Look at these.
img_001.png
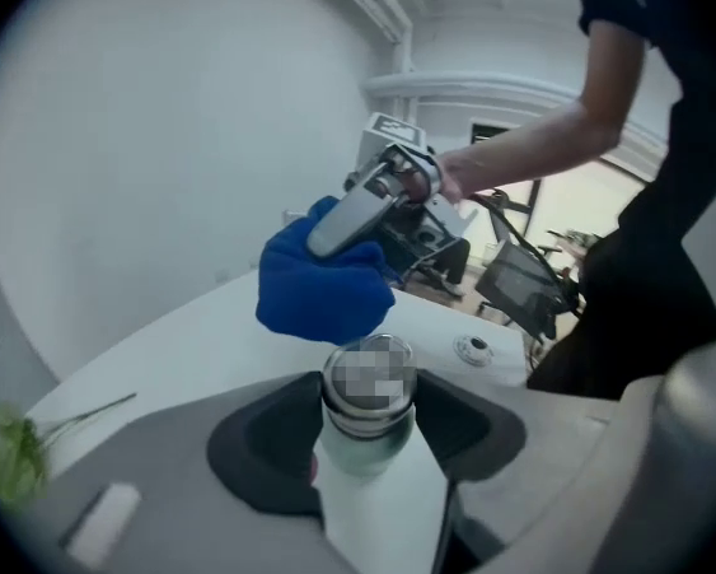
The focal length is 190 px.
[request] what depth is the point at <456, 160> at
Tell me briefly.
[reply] Close to 17.9 cm.
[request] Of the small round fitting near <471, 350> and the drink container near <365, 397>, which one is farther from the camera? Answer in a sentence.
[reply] The small round fitting is further.
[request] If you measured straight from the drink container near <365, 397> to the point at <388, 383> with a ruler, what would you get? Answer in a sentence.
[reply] They're about 1.2 cm apart.
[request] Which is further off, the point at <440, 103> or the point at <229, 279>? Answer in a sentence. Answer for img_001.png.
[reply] The point at <440, 103> is farther.
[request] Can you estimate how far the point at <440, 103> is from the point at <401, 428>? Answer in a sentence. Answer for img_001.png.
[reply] That's roughly 284.4 cm.
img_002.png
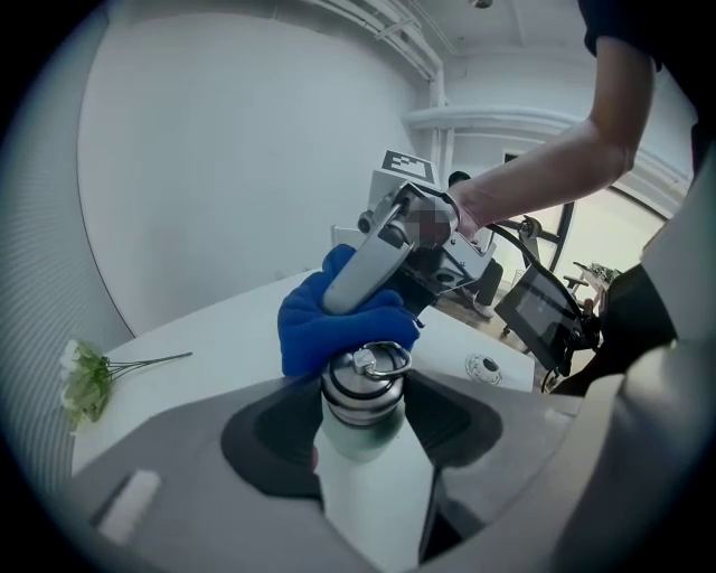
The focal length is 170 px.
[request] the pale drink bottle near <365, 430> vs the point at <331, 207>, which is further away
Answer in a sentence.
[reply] It would be the point at <331, 207>.
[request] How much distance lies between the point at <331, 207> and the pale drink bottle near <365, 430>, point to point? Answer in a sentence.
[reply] It comes to 160.5 cm.
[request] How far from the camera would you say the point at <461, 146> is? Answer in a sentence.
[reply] That's 162.0 cm.
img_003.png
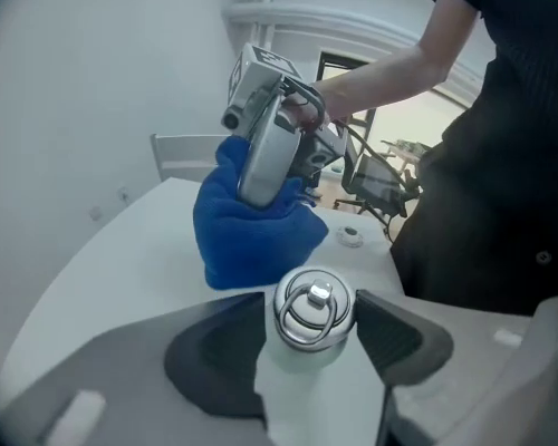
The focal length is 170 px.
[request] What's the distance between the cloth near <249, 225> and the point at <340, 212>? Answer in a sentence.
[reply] My estimate is 36.1 cm.
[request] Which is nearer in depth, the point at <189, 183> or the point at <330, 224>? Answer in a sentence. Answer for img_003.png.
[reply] It's the point at <330, 224>.
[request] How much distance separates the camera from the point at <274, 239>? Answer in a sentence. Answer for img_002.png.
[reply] The depth is 120.7 cm.
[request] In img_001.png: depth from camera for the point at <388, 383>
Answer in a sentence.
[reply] It's 8.0 cm away.
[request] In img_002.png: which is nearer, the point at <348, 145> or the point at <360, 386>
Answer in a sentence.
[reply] That's the point at <360, 386>.
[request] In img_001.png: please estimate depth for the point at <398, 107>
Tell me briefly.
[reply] Looks like 166.5 cm.
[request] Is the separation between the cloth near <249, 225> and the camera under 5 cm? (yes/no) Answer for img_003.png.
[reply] No
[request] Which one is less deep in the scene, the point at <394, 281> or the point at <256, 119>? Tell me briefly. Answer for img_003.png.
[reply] the point at <256, 119>
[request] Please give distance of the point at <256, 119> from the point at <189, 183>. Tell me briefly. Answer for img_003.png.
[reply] ~38.2 cm
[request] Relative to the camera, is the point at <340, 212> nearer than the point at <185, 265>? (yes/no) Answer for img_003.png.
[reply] No
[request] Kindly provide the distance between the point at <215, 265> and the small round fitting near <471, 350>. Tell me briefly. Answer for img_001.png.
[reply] Around 145.2 cm, point to point.
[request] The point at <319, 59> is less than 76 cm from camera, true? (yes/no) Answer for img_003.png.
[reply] No
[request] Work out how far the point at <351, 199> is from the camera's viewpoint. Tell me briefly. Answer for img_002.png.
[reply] Approximately 155.0 cm.
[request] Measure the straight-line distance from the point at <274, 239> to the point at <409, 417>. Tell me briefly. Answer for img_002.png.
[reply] Just about 139.4 cm.
